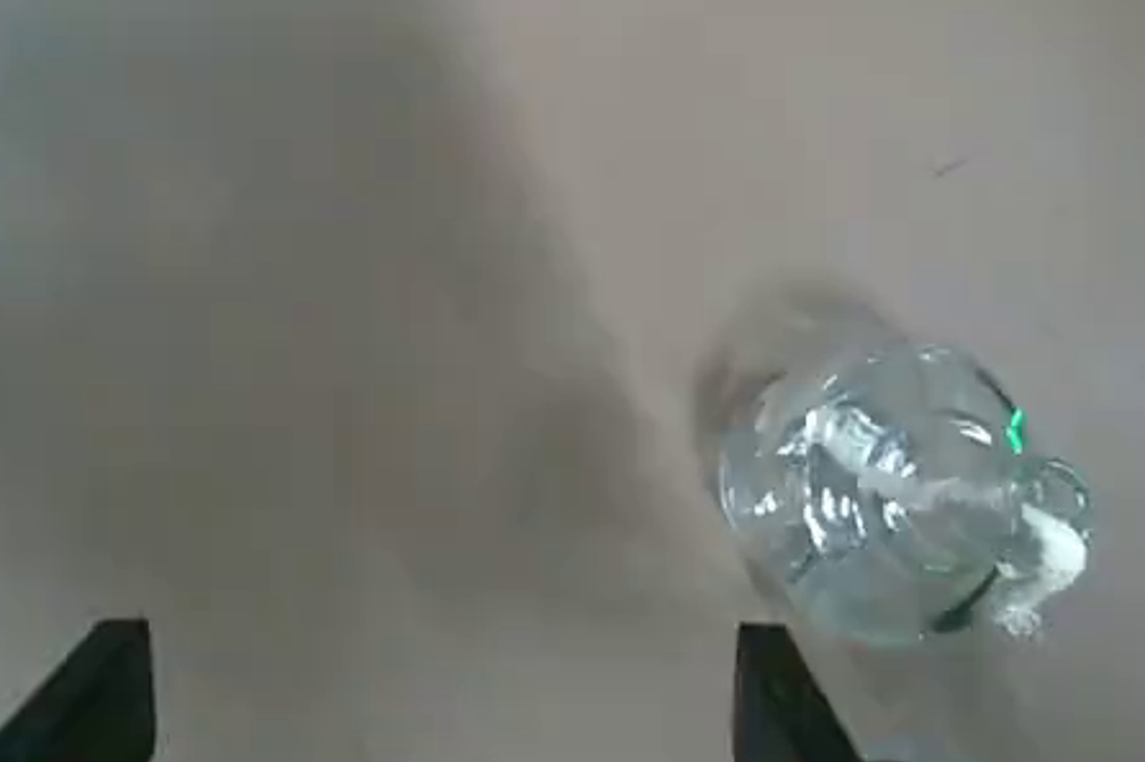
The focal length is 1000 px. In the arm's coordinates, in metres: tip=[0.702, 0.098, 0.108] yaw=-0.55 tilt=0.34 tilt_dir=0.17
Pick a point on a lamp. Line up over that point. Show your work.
Lamp: pixel (907, 504)
Where the gripper would land: (372, 552)
Offset right in the image ~ 0.128 m
Offset up in the image ~ 0.014 m
Image right, in the arm's axes = (cos(yaw), sin(yaw)) = (cos(-0.55), sin(-0.55)) = (0.853, -0.523)
Image up, in the arm's axes = (-sin(yaw), cos(yaw)) = (0.523, 0.853)
Move = offset right * image right + offset up * image up = 0.128 * (0.853, -0.523) + 0.014 * (0.523, 0.853) = (0.117, -0.055) m
New position = tip + move = (0.702, 0.098) + (0.117, -0.055) = (0.819, 0.043) m
Distance to move = sqrt(0.117**2 + (-0.055)**2) = 0.129 m
Lined up before moving (within 0.02 m)? 0.129 >= 0.02, so no
